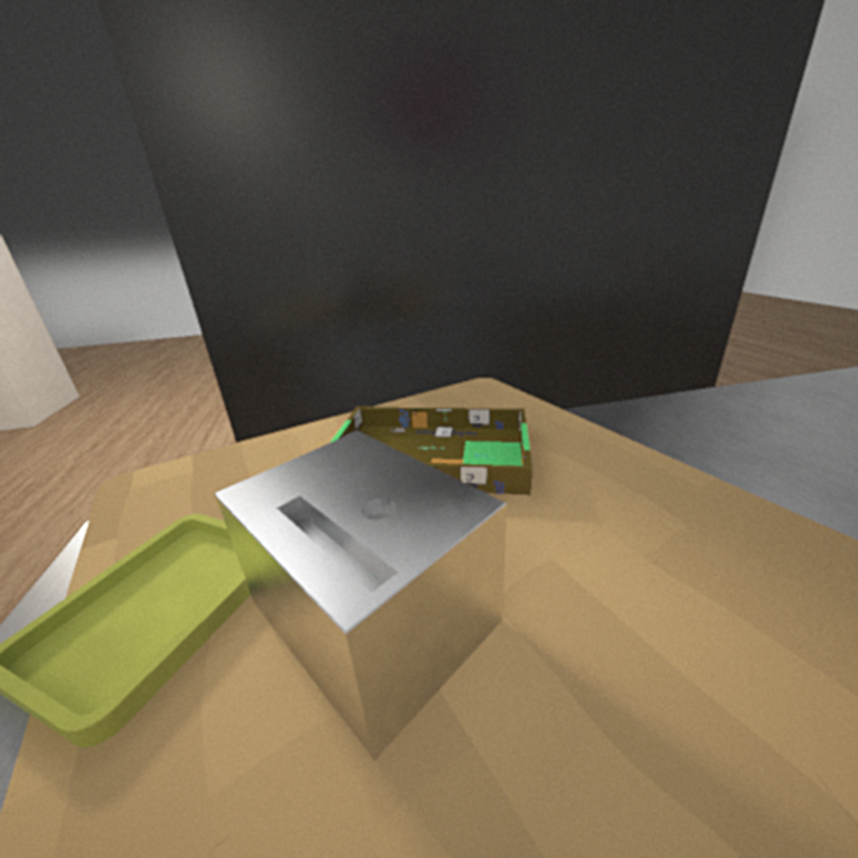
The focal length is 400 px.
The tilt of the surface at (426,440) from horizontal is 0 deg.
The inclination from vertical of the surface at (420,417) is 3 deg.
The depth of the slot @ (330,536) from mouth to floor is 12 millimetres.
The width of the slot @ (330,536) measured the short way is 12 millimetres.
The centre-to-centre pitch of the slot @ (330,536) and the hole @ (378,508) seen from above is 23 millimetres.
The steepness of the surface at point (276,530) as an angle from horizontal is 0 deg.
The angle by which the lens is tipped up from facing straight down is 63 deg.
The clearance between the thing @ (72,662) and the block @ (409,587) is 6 millimetres.
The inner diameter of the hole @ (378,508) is 14 millimetres.
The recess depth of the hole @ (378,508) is 8 millimetres.
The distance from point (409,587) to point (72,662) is 179 millimetres.
